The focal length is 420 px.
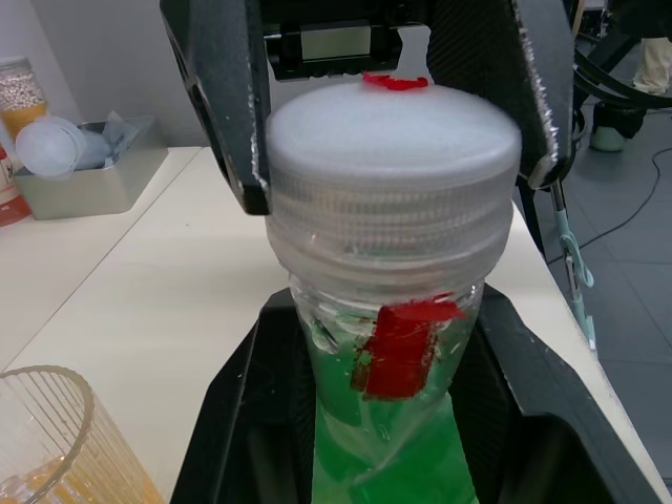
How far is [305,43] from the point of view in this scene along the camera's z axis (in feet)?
0.37

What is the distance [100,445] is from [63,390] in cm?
3.0

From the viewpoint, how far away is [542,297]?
30.3 centimetres

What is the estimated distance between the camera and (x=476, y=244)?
0.05 meters

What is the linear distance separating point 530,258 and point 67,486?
0.33 meters

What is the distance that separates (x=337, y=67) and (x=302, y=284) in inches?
3.28

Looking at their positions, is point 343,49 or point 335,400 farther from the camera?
point 343,49

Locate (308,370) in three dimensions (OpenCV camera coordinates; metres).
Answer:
(-0.004, 0.019, 0.065)

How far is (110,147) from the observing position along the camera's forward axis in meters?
0.54

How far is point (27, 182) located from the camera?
0.42 meters

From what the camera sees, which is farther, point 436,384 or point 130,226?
point 130,226

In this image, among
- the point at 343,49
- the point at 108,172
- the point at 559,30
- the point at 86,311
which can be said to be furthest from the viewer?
the point at 108,172

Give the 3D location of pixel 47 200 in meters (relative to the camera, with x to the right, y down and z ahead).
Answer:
(-0.304, -0.054, 0.436)

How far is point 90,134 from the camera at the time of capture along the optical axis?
1.688 feet

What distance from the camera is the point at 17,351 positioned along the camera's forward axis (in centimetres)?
30.0

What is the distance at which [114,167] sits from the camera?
43.8 centimetres

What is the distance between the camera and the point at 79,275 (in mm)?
369

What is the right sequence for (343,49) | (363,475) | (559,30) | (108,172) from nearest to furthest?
(559,30) → (363,475) → (343,49) → (108,172)

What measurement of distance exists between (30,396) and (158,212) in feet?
1.08

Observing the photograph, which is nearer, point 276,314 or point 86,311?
point 276,314

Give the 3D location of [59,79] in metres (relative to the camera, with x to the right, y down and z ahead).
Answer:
(-0.463, -0.290, 0.691)

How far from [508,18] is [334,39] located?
0.194ft

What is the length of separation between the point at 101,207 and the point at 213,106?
460 mm
